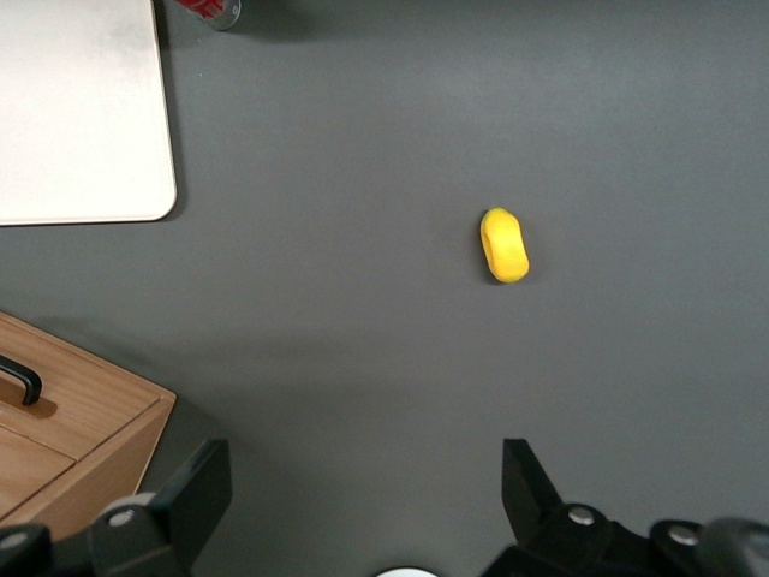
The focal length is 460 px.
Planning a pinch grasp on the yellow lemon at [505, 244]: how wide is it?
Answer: 4.5 cm
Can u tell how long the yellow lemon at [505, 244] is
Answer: 8.9 cm
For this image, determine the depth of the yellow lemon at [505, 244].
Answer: 51.3 cm
